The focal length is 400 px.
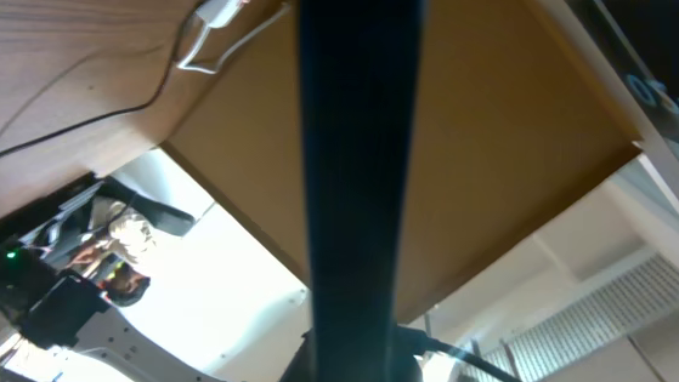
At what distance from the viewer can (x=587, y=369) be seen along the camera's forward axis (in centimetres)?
175.5

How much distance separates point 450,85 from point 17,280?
0.815 m

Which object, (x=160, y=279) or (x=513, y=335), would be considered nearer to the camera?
(x=513, y=335)

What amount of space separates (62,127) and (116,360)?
11.15 inches

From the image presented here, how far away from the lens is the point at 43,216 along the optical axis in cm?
55.8

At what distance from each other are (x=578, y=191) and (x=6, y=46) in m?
1.024

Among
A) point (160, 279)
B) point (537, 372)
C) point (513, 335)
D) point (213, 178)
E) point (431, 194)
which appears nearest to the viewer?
point (431, 194)

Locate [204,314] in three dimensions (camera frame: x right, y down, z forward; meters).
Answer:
(-0.787, 0.726, 2.332)

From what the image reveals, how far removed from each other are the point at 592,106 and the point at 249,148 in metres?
0.794

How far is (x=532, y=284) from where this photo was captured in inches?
78.98

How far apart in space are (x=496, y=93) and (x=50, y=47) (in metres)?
0.797

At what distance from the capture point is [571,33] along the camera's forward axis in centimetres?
75.1

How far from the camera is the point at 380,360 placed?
0.188ft

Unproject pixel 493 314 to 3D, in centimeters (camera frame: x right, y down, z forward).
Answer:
(84.9, 68.1, 211.1)

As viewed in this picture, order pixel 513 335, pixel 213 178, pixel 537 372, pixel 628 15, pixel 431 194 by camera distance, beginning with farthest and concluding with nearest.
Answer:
pixel 513 335
pixel 537 372
pixel 213 178
pixel 431 194
pixel 628 15

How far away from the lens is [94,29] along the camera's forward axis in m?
0.336

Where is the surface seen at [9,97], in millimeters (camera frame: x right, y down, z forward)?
(-253, -72, 314)

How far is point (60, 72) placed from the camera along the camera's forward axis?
344mm

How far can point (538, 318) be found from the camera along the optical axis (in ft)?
6.711

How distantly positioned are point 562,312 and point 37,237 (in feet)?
7.039

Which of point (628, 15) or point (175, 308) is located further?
point (175, 308)

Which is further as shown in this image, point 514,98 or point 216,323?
point 216,323

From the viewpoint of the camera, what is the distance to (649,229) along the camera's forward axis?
1.542 m
